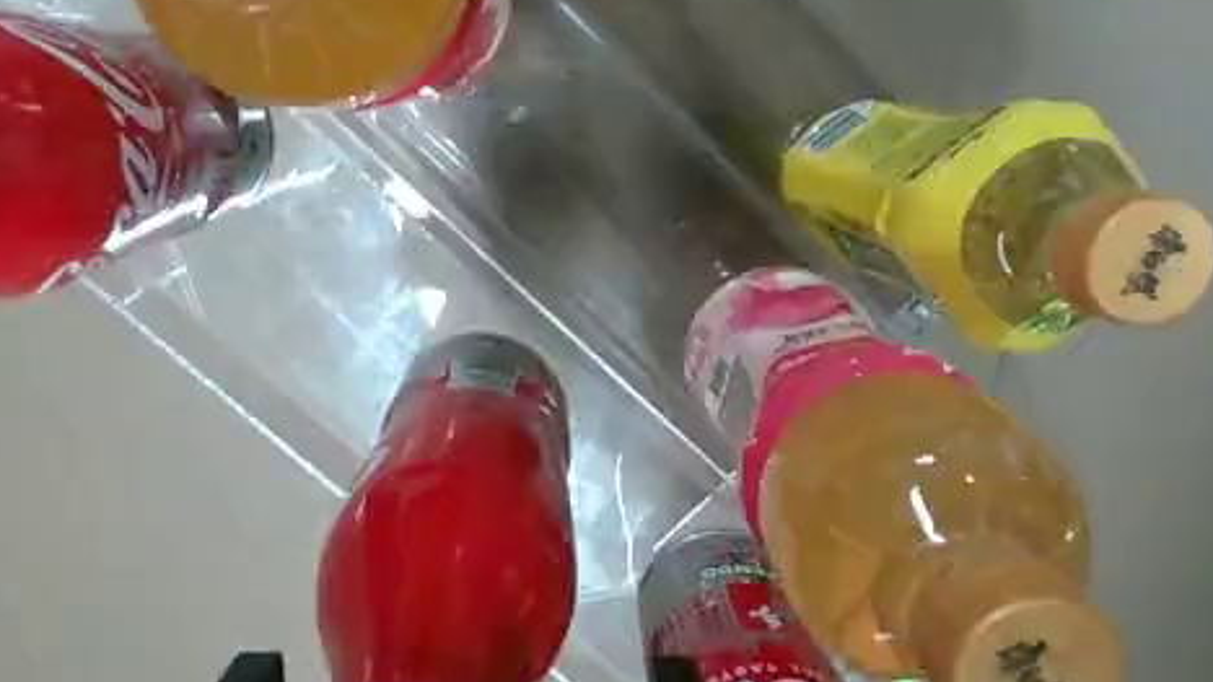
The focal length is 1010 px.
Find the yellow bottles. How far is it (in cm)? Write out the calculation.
Position in the image: (931, 200)
Opposite edges: (999, 107), (999, 351)
Size in the image = 351 − 107 = 244 px
Physical size ≈ 6.6 cm
Depth = focal length × physical size ÷ size in the image = 1010 × 6.6 ÷ 244 = 27.3 cm
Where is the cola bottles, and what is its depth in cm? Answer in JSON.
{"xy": [449, 602], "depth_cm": 16.9}
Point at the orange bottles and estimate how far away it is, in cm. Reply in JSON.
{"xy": [866, 514], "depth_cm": 20.2}
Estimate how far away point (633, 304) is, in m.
0.445
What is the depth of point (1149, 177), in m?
0.430
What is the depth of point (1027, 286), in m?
0.251
